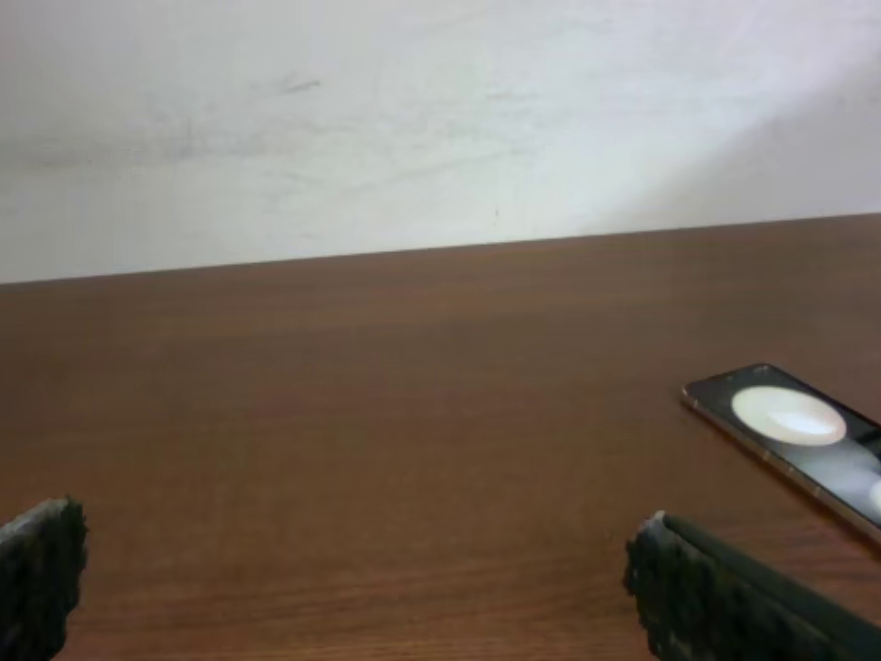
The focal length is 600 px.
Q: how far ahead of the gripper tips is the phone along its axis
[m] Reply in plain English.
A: Looking down the gripper's axis, the fingertips are behind the phone by 0.170 metres.
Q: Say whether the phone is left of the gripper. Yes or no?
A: No
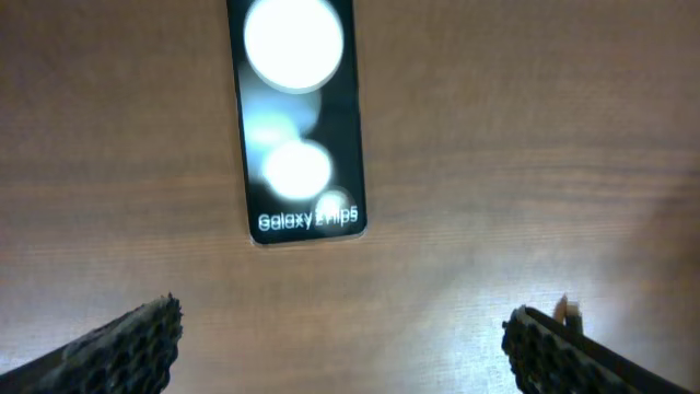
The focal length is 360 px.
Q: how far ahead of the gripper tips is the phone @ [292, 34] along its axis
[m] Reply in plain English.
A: Looking down the gripper's axis, the fingertips are behind the phone @ [292, 34] by 0.152 metres.
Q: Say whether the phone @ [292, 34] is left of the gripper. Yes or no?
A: Yes
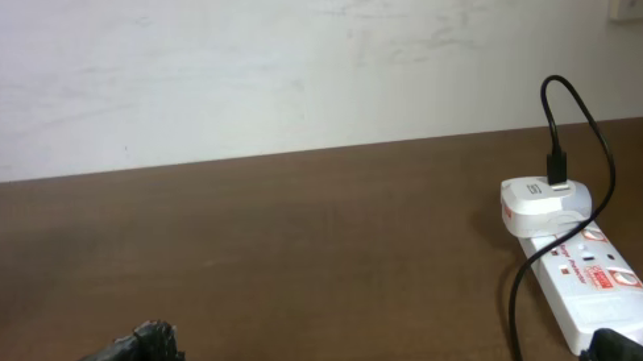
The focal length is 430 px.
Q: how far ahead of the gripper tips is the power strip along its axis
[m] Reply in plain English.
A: Looking down the gripper's axis, the fingertips are behind the power strip by 0.165 metres.
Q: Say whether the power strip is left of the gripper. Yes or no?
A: No
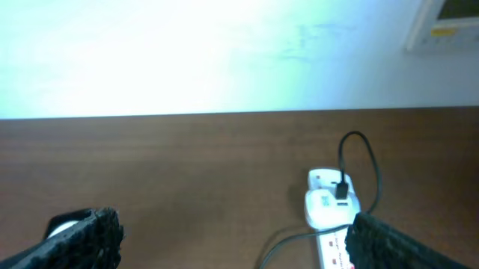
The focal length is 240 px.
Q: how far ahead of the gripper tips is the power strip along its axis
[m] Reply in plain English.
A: Looking down the gripper's axis, the fingertips are behind the power strip by 0.174 metres.
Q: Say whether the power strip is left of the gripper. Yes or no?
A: No
